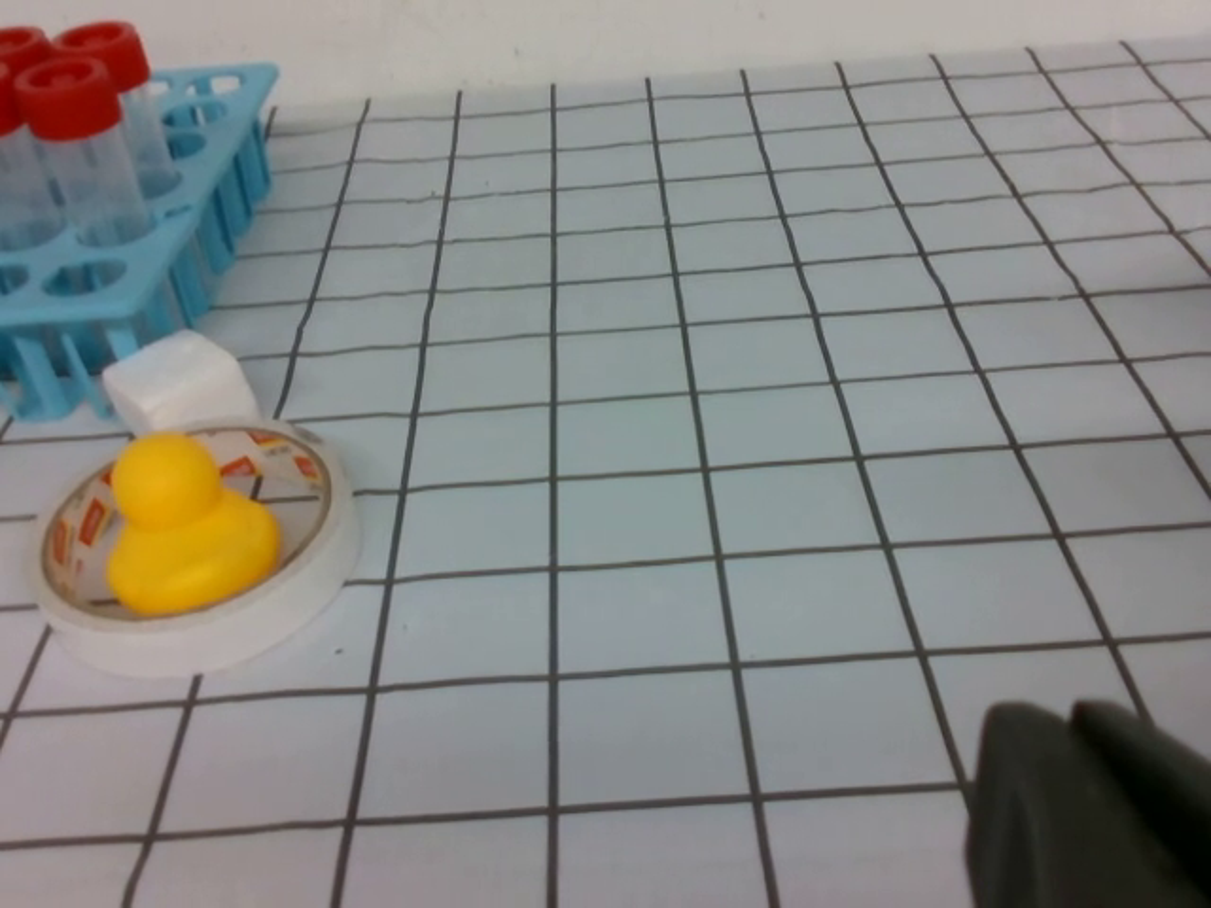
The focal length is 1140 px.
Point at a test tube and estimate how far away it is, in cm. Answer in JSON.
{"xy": [65, 95], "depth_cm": 31.8}
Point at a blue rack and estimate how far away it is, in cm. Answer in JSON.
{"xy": [82, 307], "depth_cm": 32.2}
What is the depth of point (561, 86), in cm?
53.1
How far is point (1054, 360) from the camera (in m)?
0.364
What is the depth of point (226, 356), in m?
0.344
